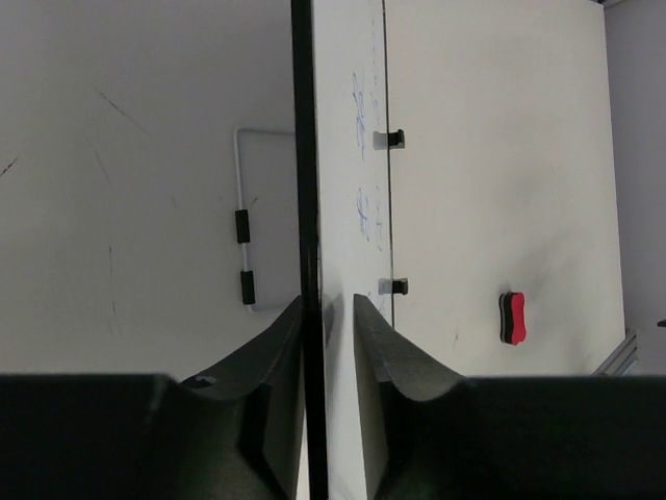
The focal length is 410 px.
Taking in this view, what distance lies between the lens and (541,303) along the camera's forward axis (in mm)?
639

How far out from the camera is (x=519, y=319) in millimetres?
577

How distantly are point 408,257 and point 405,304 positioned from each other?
2.01 inches

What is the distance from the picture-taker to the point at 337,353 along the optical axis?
0.132 meters

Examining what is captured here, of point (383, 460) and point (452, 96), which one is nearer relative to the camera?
point (383, 460)

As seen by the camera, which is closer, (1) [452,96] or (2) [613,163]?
(1) [452,96]

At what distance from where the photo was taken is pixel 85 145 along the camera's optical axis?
25.7 cm

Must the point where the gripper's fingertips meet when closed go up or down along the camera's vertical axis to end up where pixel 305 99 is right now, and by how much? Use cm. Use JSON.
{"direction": "up", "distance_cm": 6.2}

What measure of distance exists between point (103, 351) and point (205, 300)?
7.5 cm

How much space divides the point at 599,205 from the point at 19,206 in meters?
0.885

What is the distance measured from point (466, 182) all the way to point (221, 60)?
1.068ft

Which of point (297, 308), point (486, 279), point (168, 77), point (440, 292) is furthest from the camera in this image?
point (486, 279)

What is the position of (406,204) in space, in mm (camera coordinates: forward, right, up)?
(440, 77, 56)

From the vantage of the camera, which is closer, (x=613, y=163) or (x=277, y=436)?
(x=277, y=436)

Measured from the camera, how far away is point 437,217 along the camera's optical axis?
475 mm

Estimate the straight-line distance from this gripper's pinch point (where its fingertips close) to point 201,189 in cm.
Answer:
19.4

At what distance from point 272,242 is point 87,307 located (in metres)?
0.141

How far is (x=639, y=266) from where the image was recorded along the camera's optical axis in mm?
912

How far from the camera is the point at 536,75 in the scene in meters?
0.624

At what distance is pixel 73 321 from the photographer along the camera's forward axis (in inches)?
10.10

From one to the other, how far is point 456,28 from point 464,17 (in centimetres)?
2.9

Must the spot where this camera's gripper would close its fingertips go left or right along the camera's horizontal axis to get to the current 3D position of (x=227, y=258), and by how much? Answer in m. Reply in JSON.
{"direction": "left", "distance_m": 0.082}

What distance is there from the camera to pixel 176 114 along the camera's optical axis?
0.290 metres

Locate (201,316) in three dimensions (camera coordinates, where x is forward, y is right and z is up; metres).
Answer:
(0.307, -0.101, -0.045)

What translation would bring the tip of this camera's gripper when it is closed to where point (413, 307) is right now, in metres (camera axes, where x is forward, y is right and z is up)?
(0.305, 0.089, -0.040)

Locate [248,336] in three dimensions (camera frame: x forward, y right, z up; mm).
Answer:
(331, -71, -65)

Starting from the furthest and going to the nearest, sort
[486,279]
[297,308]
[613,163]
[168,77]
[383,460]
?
[613,163] > [486,279] > [168,77] > [297,308] > [383,460]
